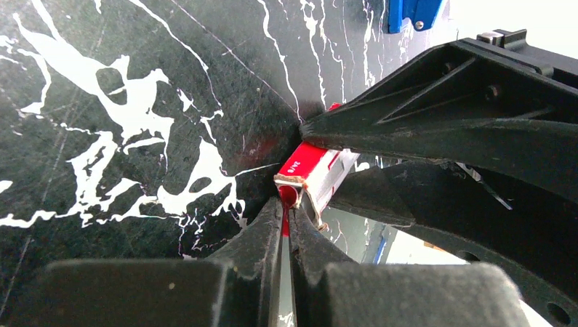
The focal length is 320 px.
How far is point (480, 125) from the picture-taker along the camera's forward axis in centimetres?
9.9

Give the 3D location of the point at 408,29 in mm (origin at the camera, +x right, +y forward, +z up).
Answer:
(117, 305, 130)

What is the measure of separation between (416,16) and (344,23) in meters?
0.095

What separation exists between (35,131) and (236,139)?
0.064 m

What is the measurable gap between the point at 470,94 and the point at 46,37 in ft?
0.460

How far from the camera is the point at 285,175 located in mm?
136

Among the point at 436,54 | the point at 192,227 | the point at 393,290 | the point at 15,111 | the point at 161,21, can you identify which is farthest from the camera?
the point at 436,54

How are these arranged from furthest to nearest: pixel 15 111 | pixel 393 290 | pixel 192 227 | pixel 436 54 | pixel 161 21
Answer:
1. pixel 436 54
2. pixel 192 227
3. pixel 161 21
4. pixel 15 111
5. pixel 393 290

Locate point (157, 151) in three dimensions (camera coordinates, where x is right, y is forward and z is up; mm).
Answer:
(-38, 91, 3)

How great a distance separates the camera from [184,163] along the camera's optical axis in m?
0.100

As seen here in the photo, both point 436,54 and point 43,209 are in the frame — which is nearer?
point 43,209

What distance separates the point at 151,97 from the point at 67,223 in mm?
38

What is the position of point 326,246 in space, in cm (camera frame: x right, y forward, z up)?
(1.1, 8.9, -2.4)

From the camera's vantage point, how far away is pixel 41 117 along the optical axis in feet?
0.214

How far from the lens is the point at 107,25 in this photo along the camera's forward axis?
7.3 centimetres

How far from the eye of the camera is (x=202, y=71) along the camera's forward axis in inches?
3.92

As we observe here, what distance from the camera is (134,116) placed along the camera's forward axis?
0.273 feet

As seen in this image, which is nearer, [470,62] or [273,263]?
[273,263]

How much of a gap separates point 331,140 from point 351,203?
0.037 m

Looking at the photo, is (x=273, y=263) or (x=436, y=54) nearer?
(x=273, y=263)

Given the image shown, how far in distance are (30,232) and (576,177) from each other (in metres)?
0.136

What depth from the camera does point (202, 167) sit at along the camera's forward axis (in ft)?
0.352

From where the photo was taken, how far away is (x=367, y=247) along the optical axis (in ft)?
1.091
